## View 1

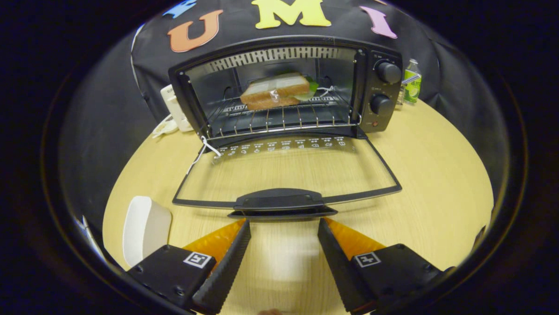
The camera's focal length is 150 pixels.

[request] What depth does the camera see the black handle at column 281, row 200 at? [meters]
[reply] 0.133
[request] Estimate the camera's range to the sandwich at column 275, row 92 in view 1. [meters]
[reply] 0.185
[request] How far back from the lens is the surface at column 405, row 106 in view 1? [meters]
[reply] 0.312
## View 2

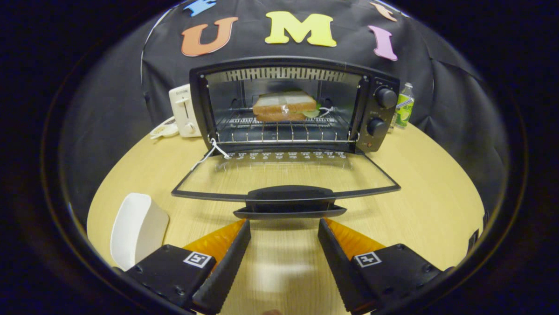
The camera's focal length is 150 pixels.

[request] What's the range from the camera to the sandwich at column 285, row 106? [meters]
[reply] 0.214
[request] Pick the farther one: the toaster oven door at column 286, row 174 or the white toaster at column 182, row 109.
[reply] white toaster
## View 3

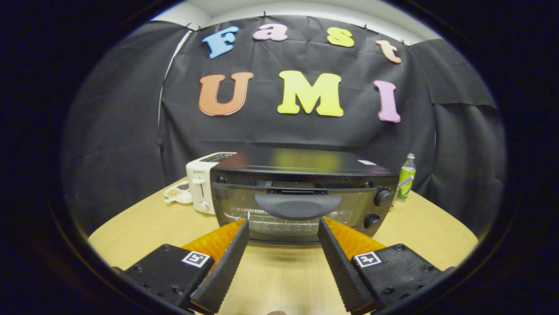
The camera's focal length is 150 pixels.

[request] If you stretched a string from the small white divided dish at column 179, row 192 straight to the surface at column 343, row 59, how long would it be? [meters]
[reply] 1.187
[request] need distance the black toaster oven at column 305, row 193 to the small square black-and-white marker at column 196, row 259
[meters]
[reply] 0.162
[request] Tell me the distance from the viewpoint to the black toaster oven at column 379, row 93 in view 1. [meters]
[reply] 0.157
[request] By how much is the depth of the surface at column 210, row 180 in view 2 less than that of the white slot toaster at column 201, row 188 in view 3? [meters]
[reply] 0.111
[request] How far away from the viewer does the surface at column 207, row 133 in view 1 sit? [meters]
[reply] 0.225
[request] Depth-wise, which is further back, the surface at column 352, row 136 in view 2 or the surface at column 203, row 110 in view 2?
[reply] surface at column 352, row 136 in view 2
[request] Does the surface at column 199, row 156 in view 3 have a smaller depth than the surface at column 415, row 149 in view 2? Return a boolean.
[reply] False
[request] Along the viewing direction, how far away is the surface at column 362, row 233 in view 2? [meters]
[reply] 0.140
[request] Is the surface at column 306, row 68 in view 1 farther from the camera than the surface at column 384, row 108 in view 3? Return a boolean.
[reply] False
